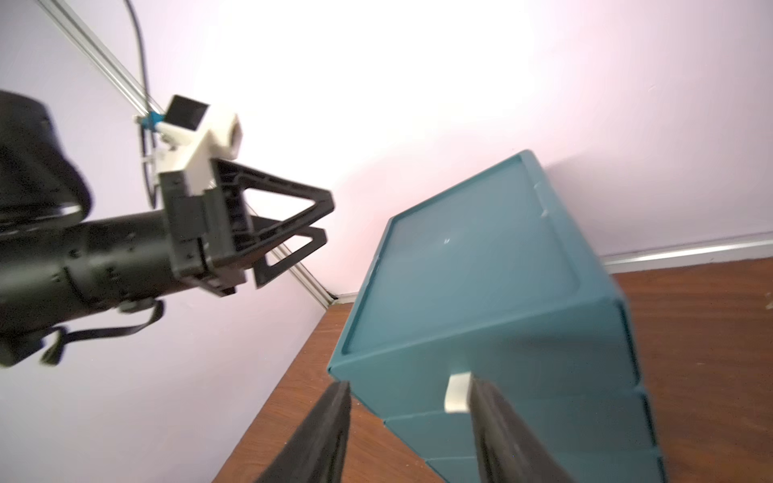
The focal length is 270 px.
[request] need to line the fingers up with the top drawer located at (544, 367), which way, left or right?
[reply] right
[request] wrist cam: the bottom drawer located at (606, 464) above or below the jaws' center line, how far
Measure in cm. Use signs: + is down.
[reply] +13.0
[request] Is the bottom drawer located at (606, 464) left or right of the robot hand?
[reply] right
[request] Still short of the top drawer located at (544, 367) after the jaws advance 10 centimetres straight ahead?
[reply] No.
[request] Along the approach direction, how far is the bottom drawer located at (606, 464) past the fingertips in cm?
[reply] 4.6
